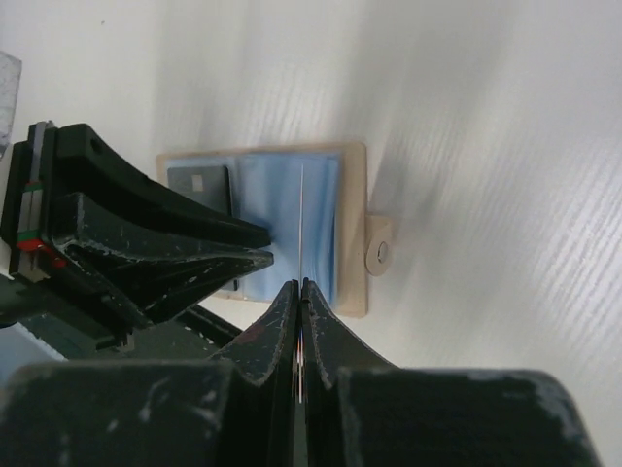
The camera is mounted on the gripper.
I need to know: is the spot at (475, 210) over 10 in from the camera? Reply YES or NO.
NO
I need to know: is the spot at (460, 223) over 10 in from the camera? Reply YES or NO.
NO
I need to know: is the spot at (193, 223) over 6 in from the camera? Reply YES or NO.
YES
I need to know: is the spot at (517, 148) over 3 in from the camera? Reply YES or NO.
YES
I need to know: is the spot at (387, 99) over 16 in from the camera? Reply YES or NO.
NO
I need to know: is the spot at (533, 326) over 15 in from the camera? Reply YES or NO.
NO
